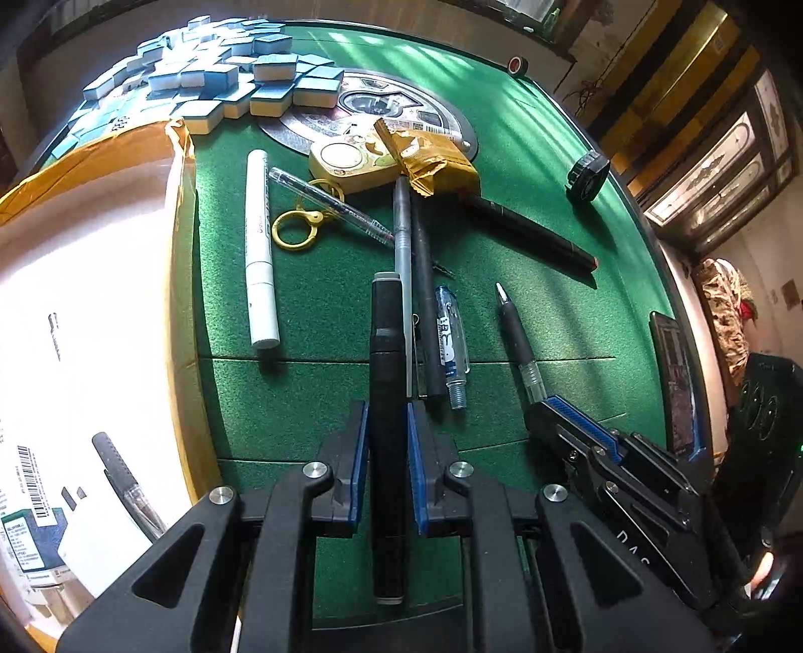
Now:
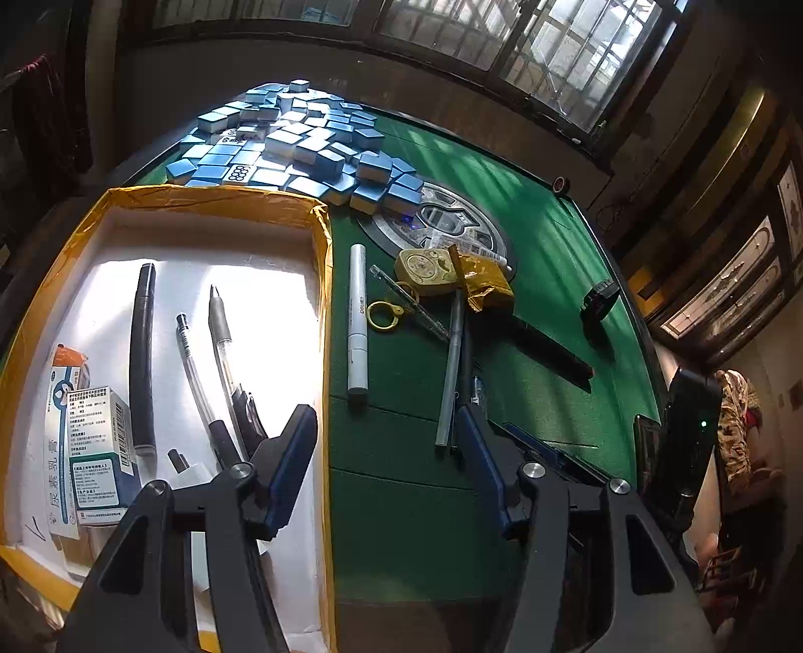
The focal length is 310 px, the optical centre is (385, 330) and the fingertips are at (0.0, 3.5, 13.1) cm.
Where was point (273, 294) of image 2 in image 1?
[132, 246]
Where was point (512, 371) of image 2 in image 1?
[492, 272]
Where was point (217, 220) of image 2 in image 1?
[74, 193]
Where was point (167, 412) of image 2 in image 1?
[58, 436]
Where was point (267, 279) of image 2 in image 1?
[129, 229]
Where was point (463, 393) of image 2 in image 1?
[425, 314]
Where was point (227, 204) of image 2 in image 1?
[81, 169]
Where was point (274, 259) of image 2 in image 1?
[136, 205]
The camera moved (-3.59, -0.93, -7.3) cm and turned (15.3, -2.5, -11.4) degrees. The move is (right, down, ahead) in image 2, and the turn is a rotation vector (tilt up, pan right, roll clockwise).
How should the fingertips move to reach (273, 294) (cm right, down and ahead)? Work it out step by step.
In image 1: (132, 246)
Lens distortion: too large to triangulate
Depth by eye ≈ 22.7 cm
Right of the camera ≈ -8.7 cm
Down from the camera ≈ -2.8 cm
From the fingertips = (right, down, depth) - fingertips = (-8.7, -2.8, 22.7) - (0.0, 3.5, 13.1) = (-8.7, -6.3, 9.6) cm
If I closed now, would that point be between the fingertips? no
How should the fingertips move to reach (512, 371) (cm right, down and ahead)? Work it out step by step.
In image 1: (492, 272)
Lens distortion: small
Corrected for the turn = (492, 272) rotated by (-15.3, 2.5, 11.4) degrees = (508, 379)
Shift in y = 379 - 371 = 8 px, too small to triangulate
Depth by eye ≈ 27.4 cm
Right of the camera ≈ 11.9 cm
Down from the camera ≈ 3.9 cm
From the fingertips = (right, down, depth) - fingertips = (11.9, 3.9, 27.4) - (0.0, 3.5, 13.1) = (11.9, 0.4, 14.3) cm
If I closed now, would that point be between the fingertips? no
